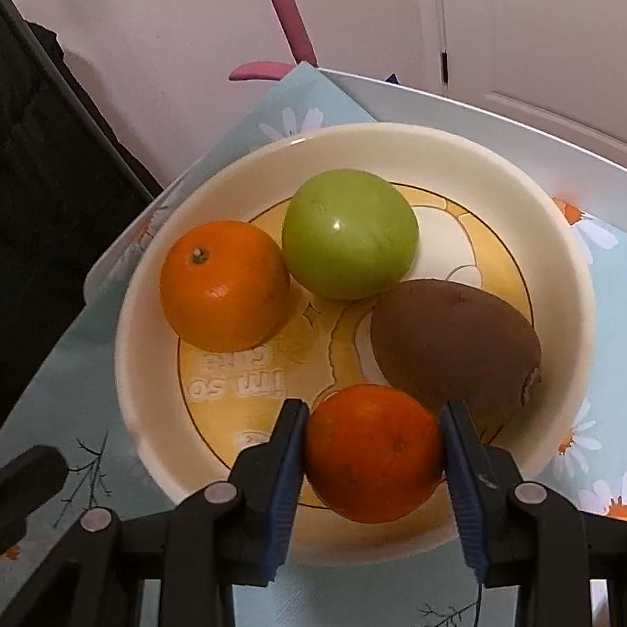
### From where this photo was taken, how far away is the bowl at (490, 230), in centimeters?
19.3cm, roughly.

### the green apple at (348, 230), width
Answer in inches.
Somewhere near 2.1in.

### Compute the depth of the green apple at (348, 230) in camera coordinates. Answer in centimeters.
Maybe 15.4cm.

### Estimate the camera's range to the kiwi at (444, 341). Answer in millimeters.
About 136mm from the camera.

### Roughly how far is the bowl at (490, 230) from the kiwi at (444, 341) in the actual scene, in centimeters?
I'd say 8.1cm.

